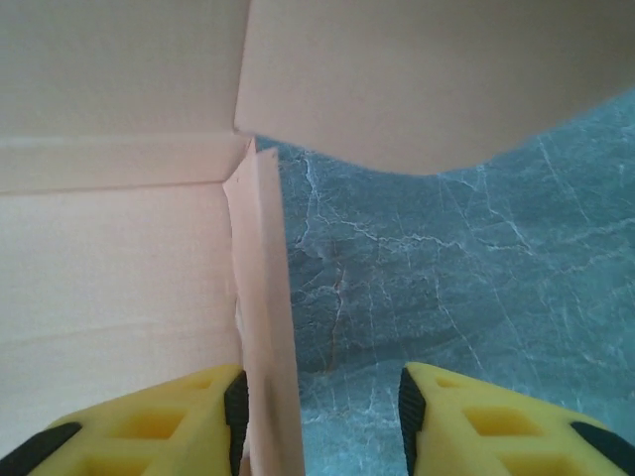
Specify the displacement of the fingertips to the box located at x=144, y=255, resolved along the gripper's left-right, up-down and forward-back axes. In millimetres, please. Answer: left by 62, then up by 7, then forward by 49
